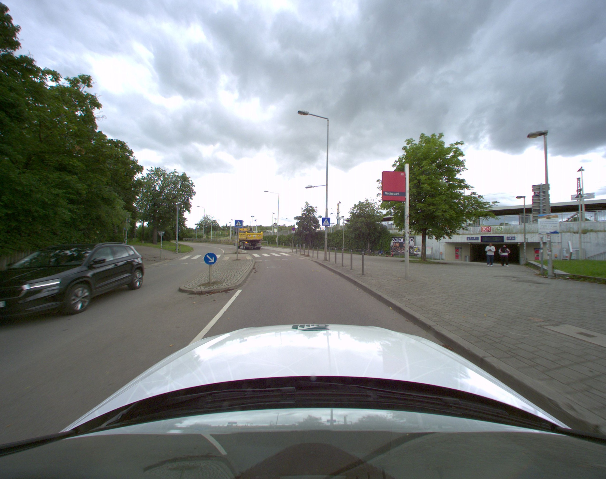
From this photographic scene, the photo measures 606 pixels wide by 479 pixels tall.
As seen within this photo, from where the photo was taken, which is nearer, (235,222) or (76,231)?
(76,231)

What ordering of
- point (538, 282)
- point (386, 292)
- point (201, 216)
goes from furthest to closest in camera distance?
point (201, 216) → point (538, 282) → point (386, 292)

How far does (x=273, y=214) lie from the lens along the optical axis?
57500mm

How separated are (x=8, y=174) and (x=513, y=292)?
15103 mm

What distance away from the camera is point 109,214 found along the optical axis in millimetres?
14045

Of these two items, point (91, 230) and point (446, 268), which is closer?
point (446, 268)

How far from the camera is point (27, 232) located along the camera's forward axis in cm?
871

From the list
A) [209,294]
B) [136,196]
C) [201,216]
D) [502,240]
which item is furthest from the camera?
[201,216]

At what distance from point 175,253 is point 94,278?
71.3 ft

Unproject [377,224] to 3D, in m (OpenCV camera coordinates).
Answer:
(10.59, -2.05, 34.25)

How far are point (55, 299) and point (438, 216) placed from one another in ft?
64.8

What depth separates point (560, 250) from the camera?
23884 mm

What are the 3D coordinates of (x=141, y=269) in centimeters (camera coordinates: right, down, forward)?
(-587, 109, 801)

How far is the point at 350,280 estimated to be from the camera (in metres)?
8.19

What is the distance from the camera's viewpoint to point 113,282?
640 centimetres

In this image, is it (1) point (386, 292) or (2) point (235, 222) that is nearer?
(1) point (386, 292)

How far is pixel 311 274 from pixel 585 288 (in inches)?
339

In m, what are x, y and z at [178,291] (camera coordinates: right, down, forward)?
(-3.98, 1.63, 7.01)

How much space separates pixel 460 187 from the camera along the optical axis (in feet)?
65.5

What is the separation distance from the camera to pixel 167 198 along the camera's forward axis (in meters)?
39.0

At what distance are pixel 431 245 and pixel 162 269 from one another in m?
32.3

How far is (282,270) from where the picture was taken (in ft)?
37.4

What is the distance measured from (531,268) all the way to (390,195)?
1421cm
